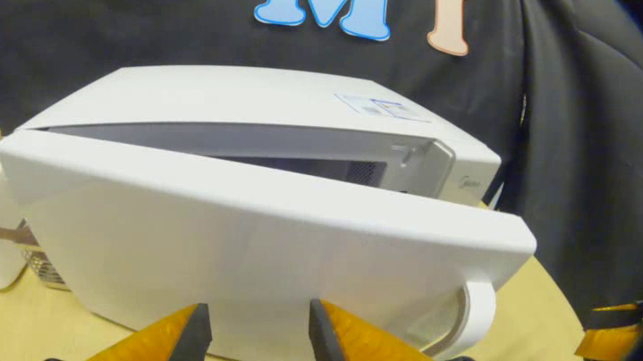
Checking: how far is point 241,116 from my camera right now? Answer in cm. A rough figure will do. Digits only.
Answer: 18
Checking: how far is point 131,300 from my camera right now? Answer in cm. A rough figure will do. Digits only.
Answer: 17
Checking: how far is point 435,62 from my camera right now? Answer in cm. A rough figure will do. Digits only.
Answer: 77
